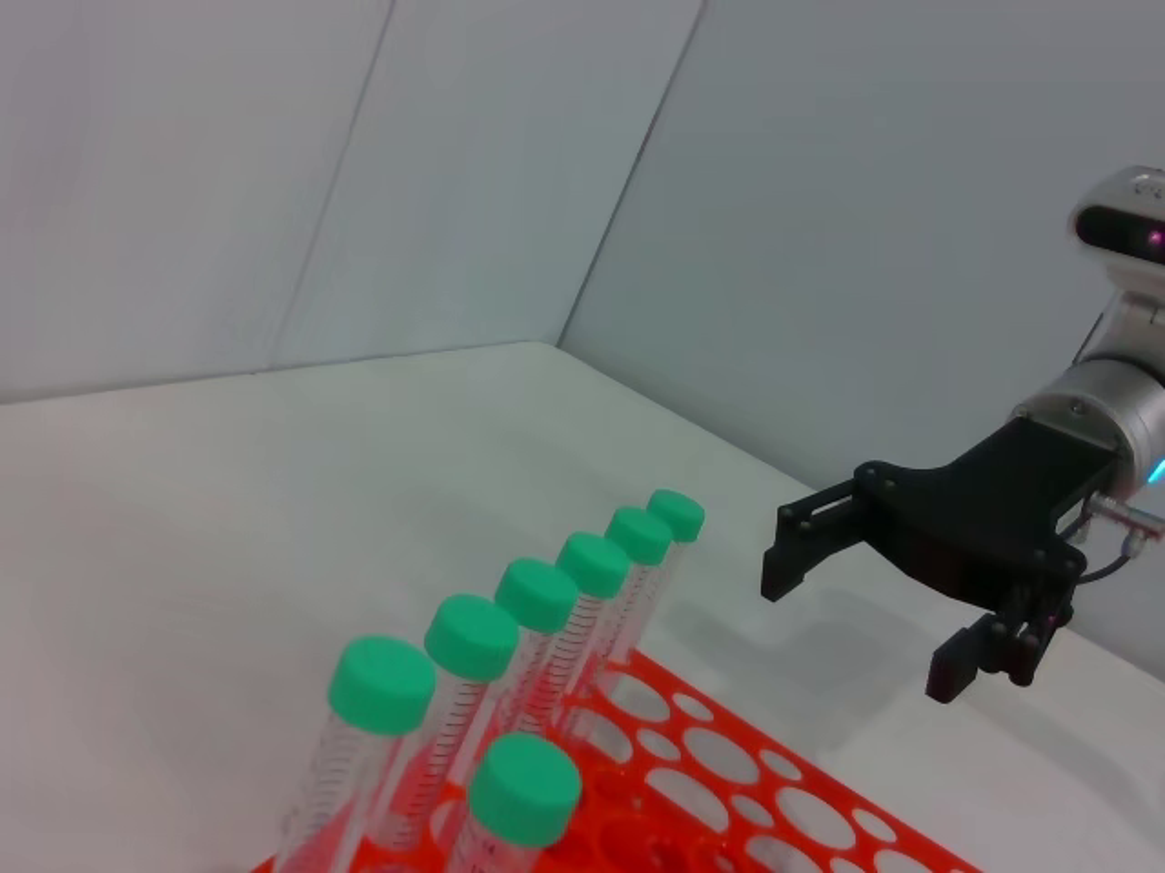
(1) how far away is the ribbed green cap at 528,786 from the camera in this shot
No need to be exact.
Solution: The camera is 20 centimetres from the ribbed green cap at 528,786.
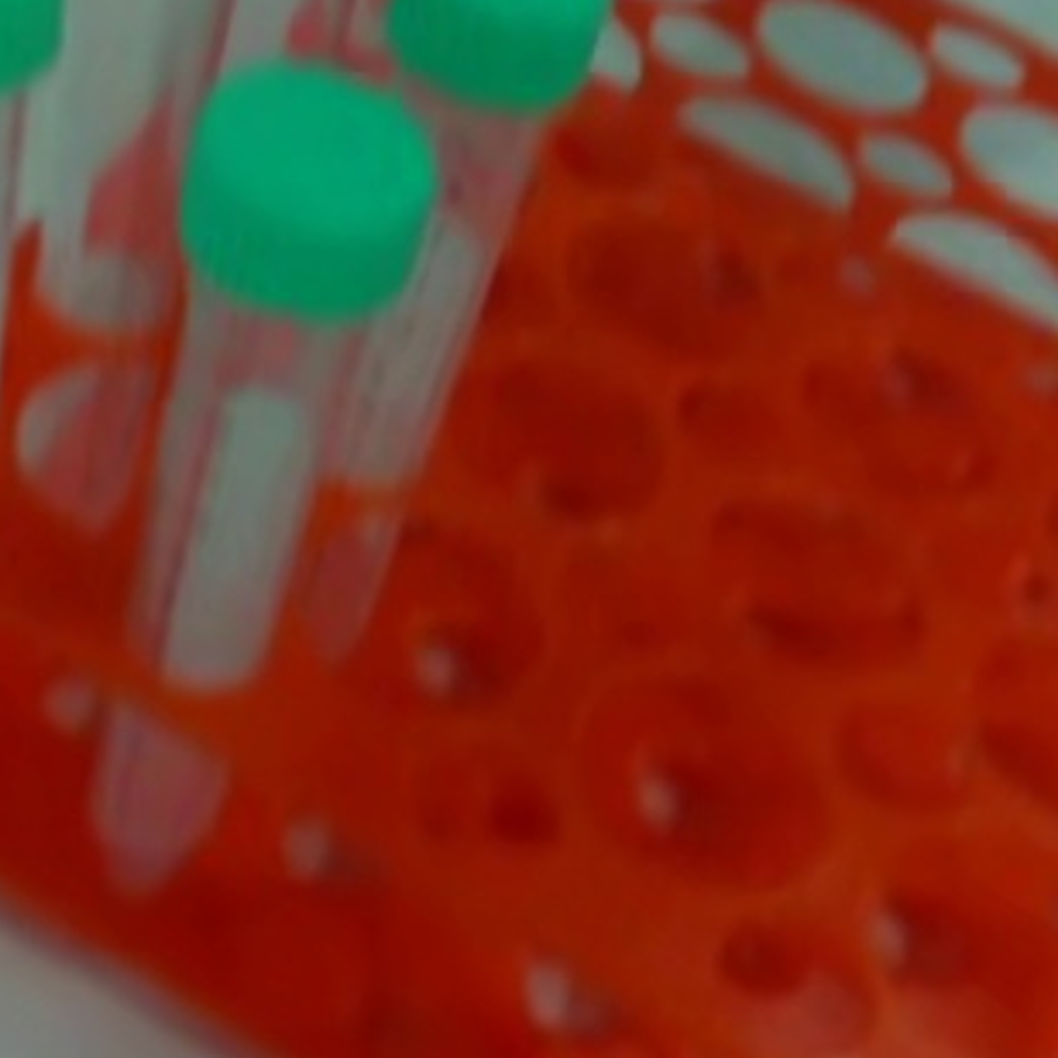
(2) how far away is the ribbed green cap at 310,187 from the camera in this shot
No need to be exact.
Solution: The camera is 15 centimetres from the ribbed green cap at 310,187.
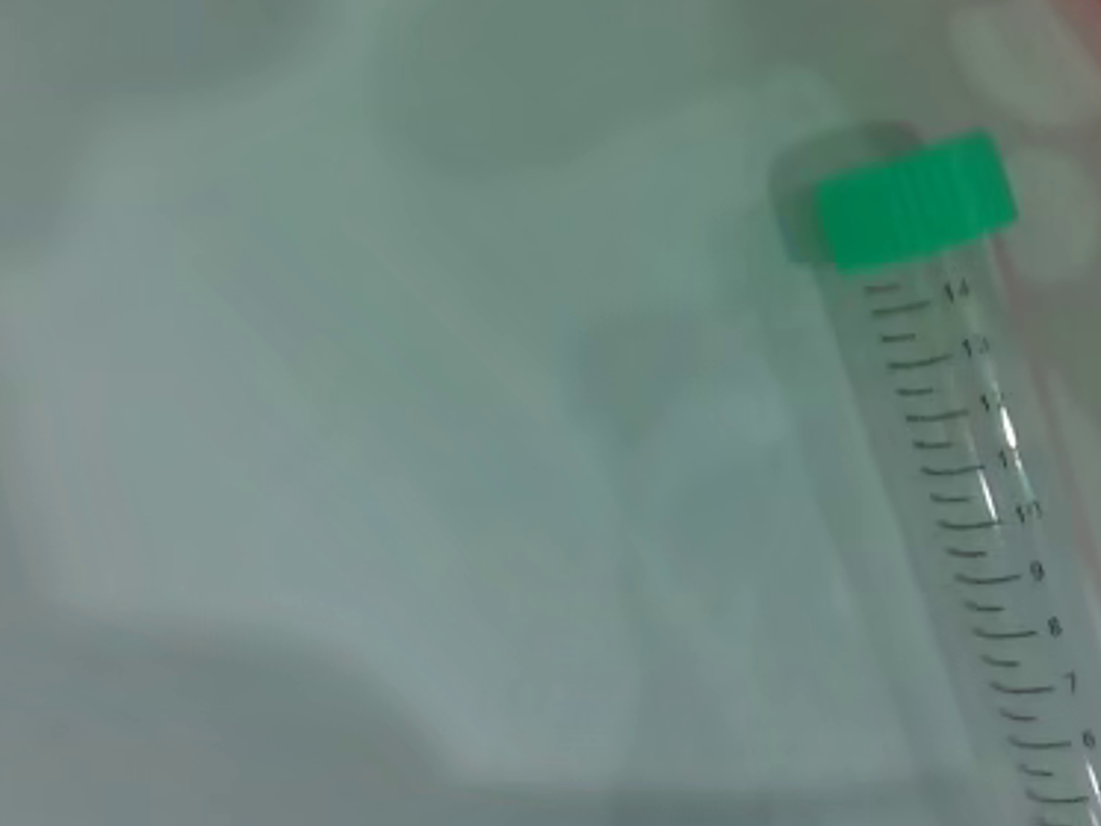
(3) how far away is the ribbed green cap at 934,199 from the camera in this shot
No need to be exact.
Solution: The camera is 18 centimetres from the ribbed green cap at 934,199.
